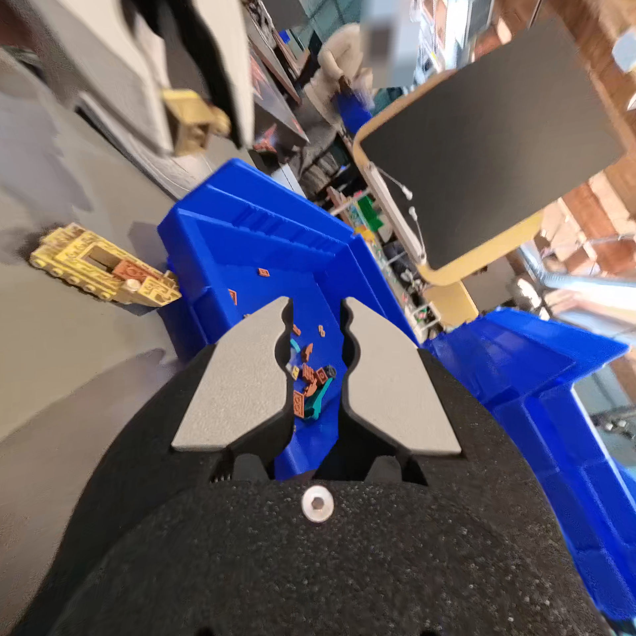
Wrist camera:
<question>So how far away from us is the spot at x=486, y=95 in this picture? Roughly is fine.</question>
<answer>48 centimeters</answer>
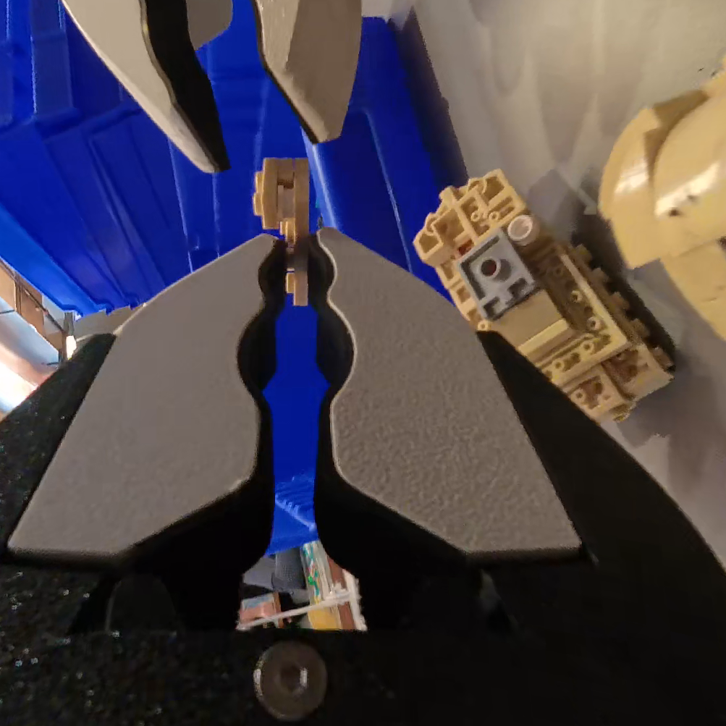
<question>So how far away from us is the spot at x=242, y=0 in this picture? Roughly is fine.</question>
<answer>22 centimeters</answer>
